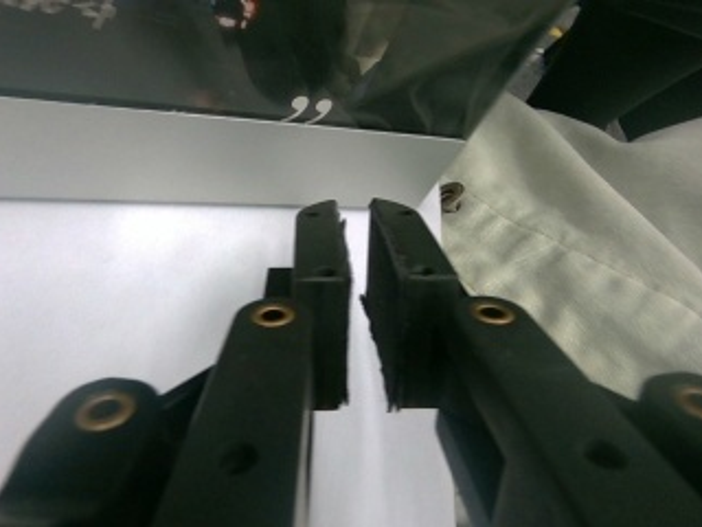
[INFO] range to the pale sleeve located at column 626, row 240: 16.6 cm.
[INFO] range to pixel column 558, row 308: 16.5 cm.
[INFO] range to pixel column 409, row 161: 11.4 cm.
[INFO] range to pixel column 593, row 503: 4.4 cm.
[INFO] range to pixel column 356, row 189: 12.3 cm.
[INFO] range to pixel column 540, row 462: 4.9 cm.
